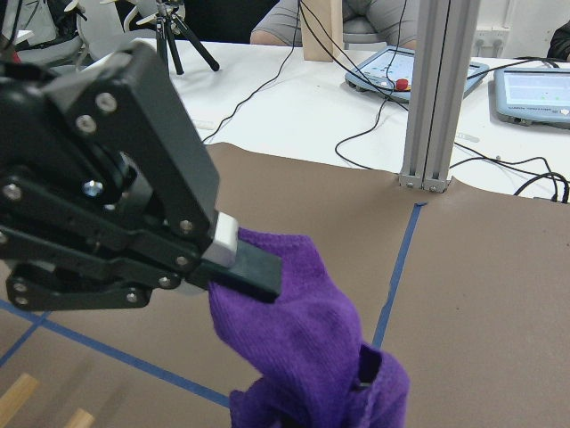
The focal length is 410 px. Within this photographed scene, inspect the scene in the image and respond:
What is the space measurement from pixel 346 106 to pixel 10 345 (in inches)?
32.64

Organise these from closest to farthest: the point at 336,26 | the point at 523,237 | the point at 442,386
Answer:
the point at 442,386
the point at 523,237
the point at 336,26

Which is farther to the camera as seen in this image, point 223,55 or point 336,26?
point 223,55

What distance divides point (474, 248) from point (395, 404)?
1.271 feet

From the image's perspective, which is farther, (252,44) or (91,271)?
(252,44)

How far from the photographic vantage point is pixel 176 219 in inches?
6.36

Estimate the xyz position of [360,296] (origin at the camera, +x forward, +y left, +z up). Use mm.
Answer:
(490, -88, -100)

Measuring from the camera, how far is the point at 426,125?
1.755 feet

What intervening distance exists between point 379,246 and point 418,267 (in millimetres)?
56

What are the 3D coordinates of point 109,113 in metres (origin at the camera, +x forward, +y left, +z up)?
(0.131, 0.056, 0.032)

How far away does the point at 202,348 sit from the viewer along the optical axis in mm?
464

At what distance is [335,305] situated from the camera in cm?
19.5

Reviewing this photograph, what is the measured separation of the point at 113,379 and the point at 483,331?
403 millimetres

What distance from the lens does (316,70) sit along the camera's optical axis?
118.3 cm

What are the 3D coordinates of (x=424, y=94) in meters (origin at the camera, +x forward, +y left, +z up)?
(0.508, -0.170, 0.146)

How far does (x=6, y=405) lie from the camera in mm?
437

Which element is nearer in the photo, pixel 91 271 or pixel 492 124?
pixel 91 271

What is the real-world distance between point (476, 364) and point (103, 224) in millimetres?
397

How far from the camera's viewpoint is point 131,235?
0.160 metres

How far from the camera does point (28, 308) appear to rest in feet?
0.598

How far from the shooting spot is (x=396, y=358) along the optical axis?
430mm

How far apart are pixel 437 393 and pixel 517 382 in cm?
7.8

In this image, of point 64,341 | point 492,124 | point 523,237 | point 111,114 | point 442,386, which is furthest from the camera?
point 492,124
